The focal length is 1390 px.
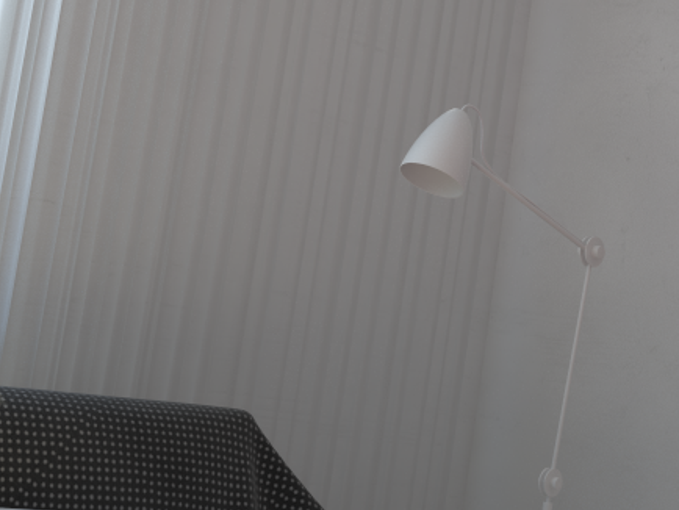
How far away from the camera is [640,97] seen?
2.75 m

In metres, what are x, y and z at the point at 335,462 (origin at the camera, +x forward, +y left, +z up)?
(2.59, 0.01, -0.38)

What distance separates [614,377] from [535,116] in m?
0.60

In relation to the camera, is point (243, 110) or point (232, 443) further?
point (243, 110)

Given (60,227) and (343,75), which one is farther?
(343,75)

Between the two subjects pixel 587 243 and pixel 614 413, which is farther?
pixel 614 413

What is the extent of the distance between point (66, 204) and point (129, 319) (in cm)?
23

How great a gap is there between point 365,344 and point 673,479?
63cm

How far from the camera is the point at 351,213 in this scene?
2587 millimetres

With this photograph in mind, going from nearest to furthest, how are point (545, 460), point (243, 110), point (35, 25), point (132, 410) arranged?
point (132, 410), point (35, 25), point (243, 110), point (545, 460)

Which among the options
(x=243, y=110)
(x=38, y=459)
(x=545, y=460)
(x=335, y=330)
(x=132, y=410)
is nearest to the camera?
(x=38, y=459)

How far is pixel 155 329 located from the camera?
2.28 m

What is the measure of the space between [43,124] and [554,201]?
1161mm

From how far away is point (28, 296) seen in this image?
212 centimetres

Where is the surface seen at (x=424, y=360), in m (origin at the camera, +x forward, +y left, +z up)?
(2.71, -0.17, -0.21)

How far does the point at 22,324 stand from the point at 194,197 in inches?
14.6

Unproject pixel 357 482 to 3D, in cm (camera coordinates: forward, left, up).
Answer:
(263, -4, -43)

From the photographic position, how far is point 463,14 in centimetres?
276

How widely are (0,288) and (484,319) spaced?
3.89ft

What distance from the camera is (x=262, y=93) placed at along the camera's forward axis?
2.42 metres

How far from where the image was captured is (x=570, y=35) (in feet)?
9.55

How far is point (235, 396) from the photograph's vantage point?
7.94ft

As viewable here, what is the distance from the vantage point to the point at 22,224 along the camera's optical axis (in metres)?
2.11
